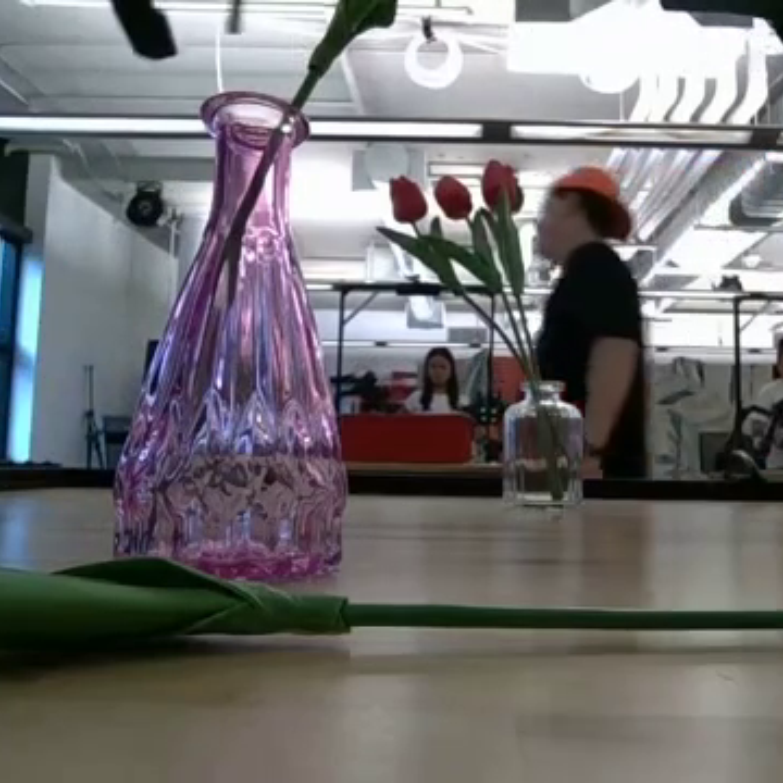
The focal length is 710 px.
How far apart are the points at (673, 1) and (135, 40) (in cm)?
33.4
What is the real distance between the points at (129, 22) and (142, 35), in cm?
0.8
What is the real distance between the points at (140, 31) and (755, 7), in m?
0.38
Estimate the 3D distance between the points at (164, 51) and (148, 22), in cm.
1.7
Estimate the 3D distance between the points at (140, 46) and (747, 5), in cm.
37.6
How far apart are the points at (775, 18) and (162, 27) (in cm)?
38.4
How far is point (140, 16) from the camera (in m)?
0.36
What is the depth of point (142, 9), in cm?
36.2
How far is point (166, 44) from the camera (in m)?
0.38
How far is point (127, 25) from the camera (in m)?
0.37
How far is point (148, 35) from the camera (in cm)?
37.4
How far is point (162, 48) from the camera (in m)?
0.38
